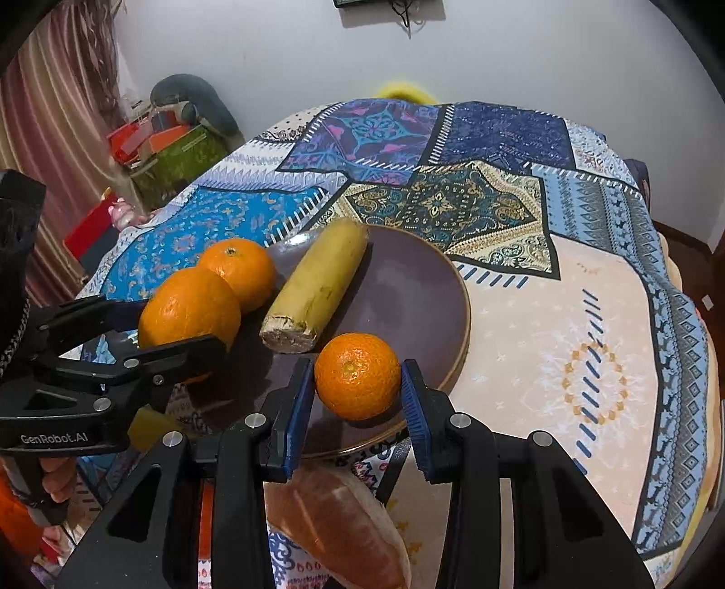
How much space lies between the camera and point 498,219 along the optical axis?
0.743 ft

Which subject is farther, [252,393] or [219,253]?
[219,253]

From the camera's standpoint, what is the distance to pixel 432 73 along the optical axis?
816 mm

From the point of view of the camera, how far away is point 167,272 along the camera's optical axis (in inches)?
10.01

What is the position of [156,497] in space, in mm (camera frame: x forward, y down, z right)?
(41, 47, -47)

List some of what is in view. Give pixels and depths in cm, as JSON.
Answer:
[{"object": "dark purple plate", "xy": [408, 290], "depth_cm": 18.4}, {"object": "peach-coloured fruit", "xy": [345, 530], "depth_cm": 8.8}, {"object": "small mandarin", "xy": [358, 381], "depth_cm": 10.1}]

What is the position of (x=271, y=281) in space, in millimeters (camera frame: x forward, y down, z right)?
(194, -13, -59)

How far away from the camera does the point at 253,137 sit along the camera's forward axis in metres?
1.273

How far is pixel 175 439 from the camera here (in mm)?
62

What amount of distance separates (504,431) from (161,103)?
1.843 m

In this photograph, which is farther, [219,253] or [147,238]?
[147,238]

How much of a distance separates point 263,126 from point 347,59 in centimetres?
58.0

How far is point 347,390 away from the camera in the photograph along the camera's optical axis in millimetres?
101

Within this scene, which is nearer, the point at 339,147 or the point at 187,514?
the point at 187,514

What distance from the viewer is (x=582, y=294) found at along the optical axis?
152 mm

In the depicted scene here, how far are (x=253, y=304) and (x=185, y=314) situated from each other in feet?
0.207

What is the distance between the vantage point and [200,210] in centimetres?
32.8

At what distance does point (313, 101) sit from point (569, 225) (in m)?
1.253
